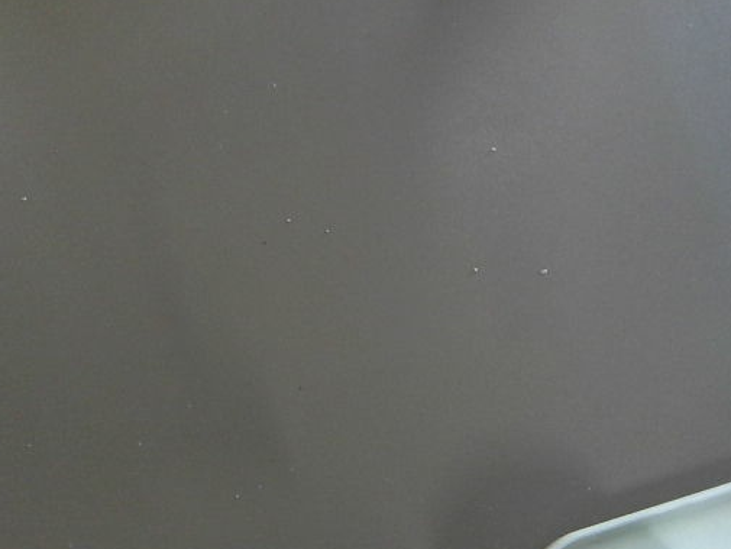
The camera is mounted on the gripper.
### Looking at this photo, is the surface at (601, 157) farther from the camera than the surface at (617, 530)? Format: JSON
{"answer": true}

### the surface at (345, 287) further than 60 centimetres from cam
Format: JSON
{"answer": false}

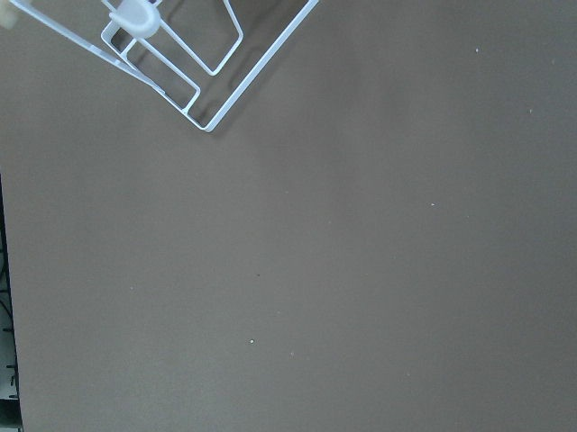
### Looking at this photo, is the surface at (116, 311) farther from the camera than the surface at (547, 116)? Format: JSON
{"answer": true}

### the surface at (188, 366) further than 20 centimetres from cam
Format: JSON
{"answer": true}

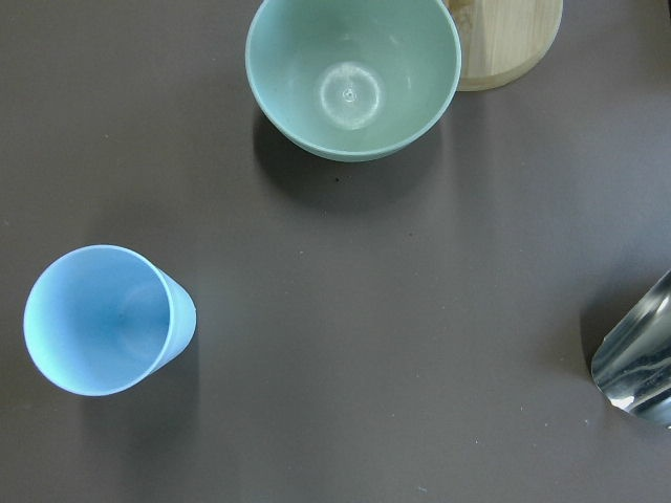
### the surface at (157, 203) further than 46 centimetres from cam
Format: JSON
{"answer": false}

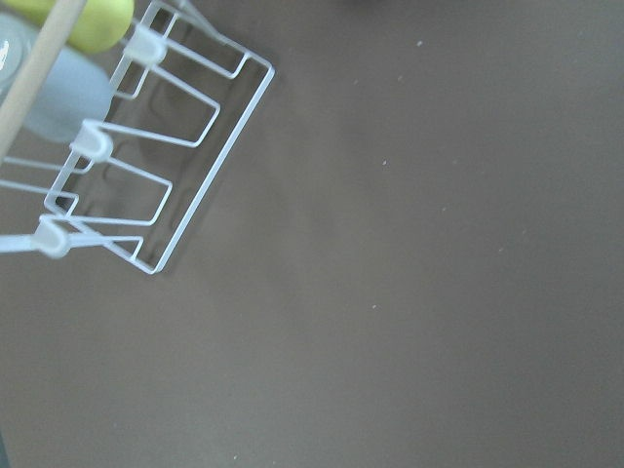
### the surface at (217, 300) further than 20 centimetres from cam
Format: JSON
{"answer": true}

